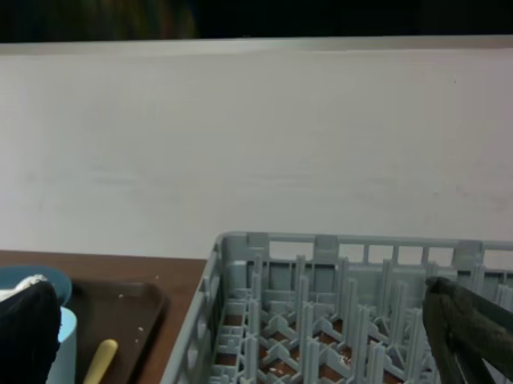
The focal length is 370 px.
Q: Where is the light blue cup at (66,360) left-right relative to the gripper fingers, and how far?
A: 15.1cm to the left
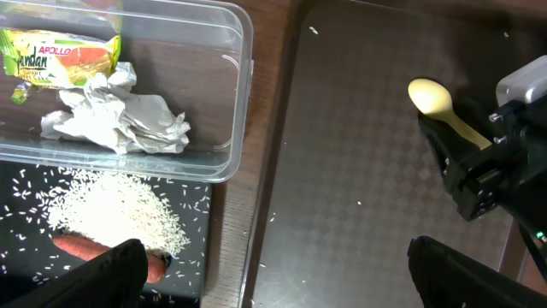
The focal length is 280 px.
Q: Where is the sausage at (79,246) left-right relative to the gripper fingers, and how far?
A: 22.1cm to the left
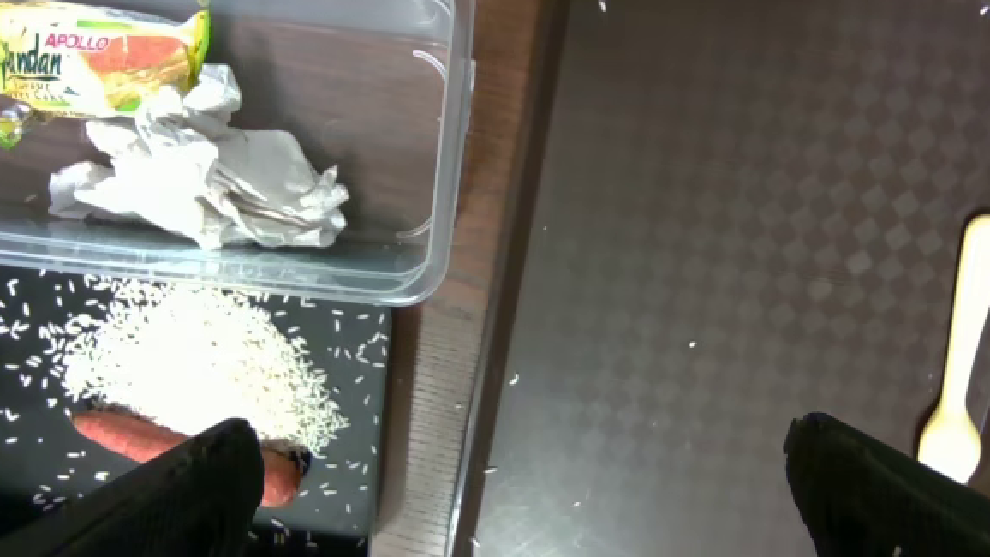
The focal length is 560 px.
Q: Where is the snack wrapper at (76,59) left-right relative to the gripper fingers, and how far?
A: 22.3cm to the left
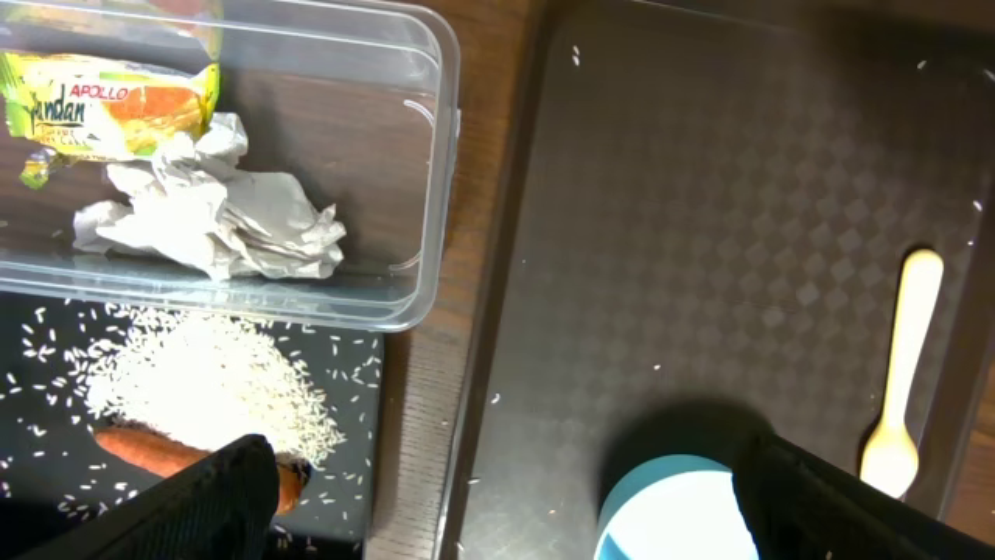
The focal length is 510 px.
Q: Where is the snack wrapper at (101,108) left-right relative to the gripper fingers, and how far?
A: 22.1cm to the left
